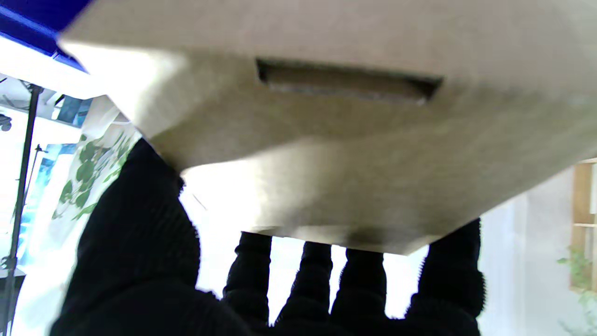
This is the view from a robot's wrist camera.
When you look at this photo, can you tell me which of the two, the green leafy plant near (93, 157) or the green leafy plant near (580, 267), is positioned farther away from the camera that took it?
green leafy plant near (93, 157)
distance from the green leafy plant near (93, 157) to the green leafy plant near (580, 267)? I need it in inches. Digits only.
48
